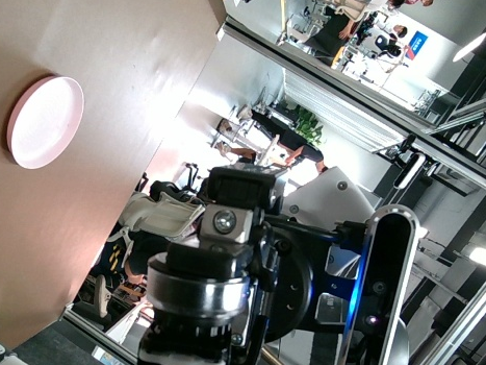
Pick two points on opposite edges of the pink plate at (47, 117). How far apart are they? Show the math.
Physical size ≈ 18.4 cm
Opposite edges: (19, 164), (68, 78)
Size in pixels = √((68 − 19)² + (164 − 78)²) = 99 px
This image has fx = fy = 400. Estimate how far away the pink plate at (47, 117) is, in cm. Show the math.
Distance = focal length × physical size / size in pixels = 400 × 18.4 / 99 = 74.3 cm
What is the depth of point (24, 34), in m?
0.600
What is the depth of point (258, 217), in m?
0.164
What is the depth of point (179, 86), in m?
1.299
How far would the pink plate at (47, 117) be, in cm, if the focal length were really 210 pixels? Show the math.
Distance = focal length × physical size / size in pixels = 210 × 18.4 / 99 = 39.0 cm
